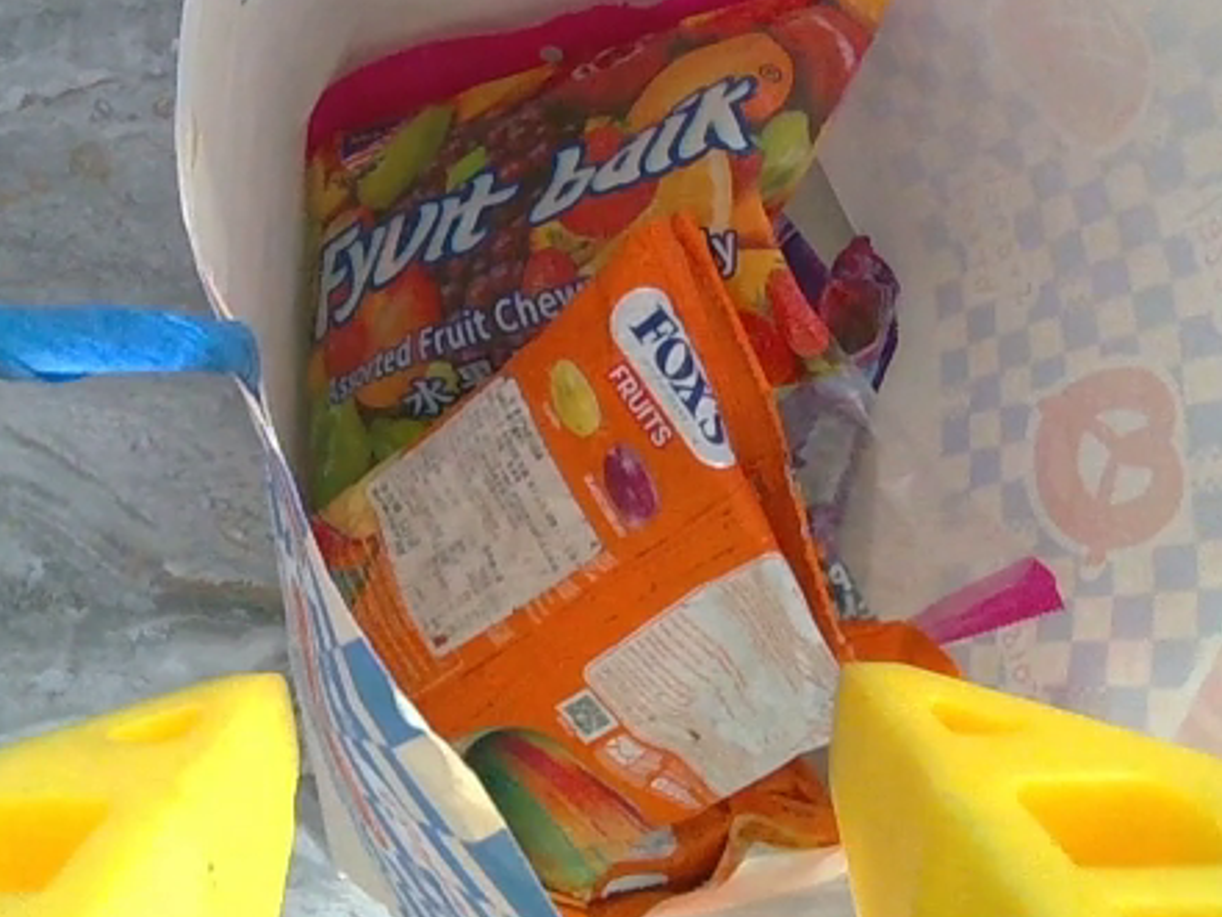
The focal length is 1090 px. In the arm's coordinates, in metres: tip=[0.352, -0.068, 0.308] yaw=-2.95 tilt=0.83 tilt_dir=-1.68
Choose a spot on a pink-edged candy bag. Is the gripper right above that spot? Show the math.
Pink-edged candy bag: pixel (586, 178)
Spot straight below the gripper: (285, 708)
Offset right in the image ≈ 0.056 m
Offset up in the image ≈ 0.130 m
Image right, in the arm's axes = (cos(yaw), sin(yaw)) = (cos(-2.95), sin(-2.95)) = (-0.982, -0.190)
Image up, in the arm's axes = (-sin(yaw), cos(yaw)) = (0.190, -0.982)
Move = offset right × image right + offset up × image up = 0.056 × (-0.982, -0.190) + 0.130 × (0.190, -0.982) = (-0.030, -0.138) m
Target = tip + move = (0.352, -0.068) + (-0.030, -0.138) = (0.322, -0.206) m
Distance to move = √((-0.030)² + (-0.138)²) = 0.141 m
Lined up (within 0.02 m)? 0.141 ≥ 0.02, so no
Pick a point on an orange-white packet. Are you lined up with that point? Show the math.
Orange-white packet: pixel (599, 538)
Spot straight below the gripper: (285, 708)
Offset right in the image ≈ 0.056 m
Offset up in the image ≈ 0.037 m
Image right, in the arm's axes = (cos(yaw), sin(yaw)) = (cos(-2.95), sin(-2.95)) = (-0.982, -0.190)
Image up, in the arm's axes = (-sin(yaw), cos(yaw)) = (0.190, -0.982)
Move = offset right × image right + offset up × image up = 0.056 × (-0.982, -0.190) + 0.037 × (0.190, -0.982) = (-0.048, -0.047) m
Target = tip + move = (0.352, -0.068) + (-0.048, -0.047) = (0.304, -0.115) m
Distance to move = √((-0.048)² + (-0.047)²) = 0.067 m
Lined up (within 0.02 m)? 0.067 ≥ 0.02, so no
